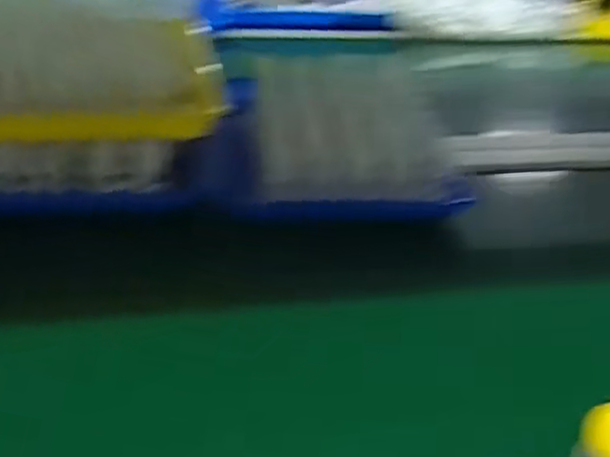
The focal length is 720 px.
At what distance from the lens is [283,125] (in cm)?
69.6

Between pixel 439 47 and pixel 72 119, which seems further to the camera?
pixel 439 47

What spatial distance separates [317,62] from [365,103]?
6.77 inches

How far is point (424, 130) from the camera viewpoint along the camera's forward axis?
706 mm

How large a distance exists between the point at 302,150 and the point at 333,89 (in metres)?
0.152

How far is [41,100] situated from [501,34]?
79.0cm

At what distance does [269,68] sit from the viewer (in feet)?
2.798

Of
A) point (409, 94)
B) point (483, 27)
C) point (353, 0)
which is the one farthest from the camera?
point (353, 0)

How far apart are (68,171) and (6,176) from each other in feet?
0.172

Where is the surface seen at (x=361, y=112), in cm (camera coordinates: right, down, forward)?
(5.7, -11.7, 72.4)

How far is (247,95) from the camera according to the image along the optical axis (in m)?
0.766

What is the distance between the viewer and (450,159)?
688 mm

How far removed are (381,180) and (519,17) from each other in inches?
24.95

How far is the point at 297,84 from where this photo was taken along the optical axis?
2.624ft

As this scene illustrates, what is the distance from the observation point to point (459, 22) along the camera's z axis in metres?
1.142

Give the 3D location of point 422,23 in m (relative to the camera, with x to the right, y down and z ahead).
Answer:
(0.191, -0.333, 1.160)

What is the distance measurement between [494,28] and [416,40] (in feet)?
0.420

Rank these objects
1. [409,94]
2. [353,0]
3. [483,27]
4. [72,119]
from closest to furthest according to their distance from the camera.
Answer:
1. [72,119]
2. [409,94]
3. [483,27]
4. [353,0]

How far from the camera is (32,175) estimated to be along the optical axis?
2.110 feet

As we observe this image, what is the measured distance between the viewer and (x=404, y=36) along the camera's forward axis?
1.162 m

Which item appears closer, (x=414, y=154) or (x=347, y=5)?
(x=414, y=154)

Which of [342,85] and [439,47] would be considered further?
[439,47]

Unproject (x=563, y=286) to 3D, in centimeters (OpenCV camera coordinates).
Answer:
(24.3, 5.4, 66.5)
